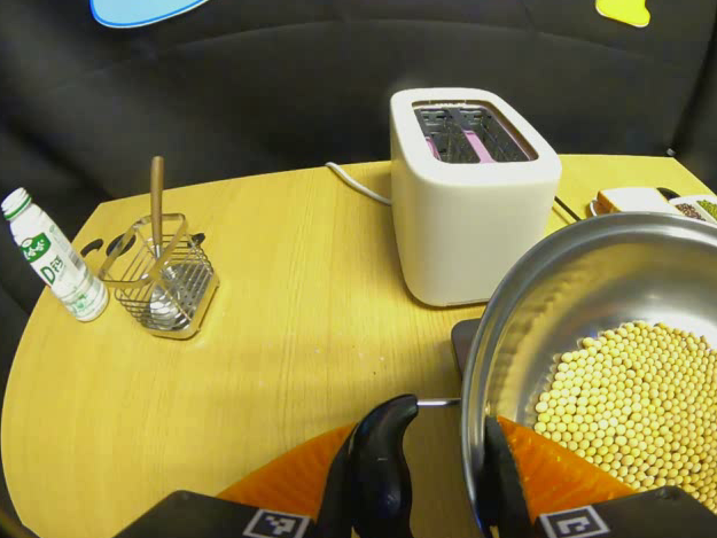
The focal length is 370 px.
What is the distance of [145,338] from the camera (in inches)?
11.87

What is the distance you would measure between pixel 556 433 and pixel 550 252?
104 millimetres

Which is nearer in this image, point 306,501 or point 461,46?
point 306,501

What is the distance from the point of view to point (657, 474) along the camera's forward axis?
11.7 centimetres

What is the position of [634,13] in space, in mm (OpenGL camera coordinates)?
(452, 527, -354)

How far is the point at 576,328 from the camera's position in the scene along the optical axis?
7.09 inches

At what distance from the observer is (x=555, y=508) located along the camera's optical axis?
62mm

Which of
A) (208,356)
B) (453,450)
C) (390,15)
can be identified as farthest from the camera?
(390,15)

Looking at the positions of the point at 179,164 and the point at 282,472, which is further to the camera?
the point at 179,164

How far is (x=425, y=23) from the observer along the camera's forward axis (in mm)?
426

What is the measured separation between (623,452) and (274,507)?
17.2 cm

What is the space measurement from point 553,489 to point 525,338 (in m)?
0.10

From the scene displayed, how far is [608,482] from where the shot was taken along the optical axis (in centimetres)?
6.7

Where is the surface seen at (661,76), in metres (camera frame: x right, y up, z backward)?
(0.565, 0.438, -0.442)

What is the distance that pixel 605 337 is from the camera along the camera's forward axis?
180mm

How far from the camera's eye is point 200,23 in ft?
1.24

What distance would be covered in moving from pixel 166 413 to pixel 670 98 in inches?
38.49

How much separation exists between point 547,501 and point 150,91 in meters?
0.65

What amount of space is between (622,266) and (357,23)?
49.7 cm

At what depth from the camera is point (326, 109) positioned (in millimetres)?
530

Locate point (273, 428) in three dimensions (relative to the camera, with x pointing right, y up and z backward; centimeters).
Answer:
(-6.5, -12.6, -23.6)

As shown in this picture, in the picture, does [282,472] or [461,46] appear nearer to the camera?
[282,472]

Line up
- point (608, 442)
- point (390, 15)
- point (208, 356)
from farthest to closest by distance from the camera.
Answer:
point (390, 15) > point (208, 356) > point (608, 442)
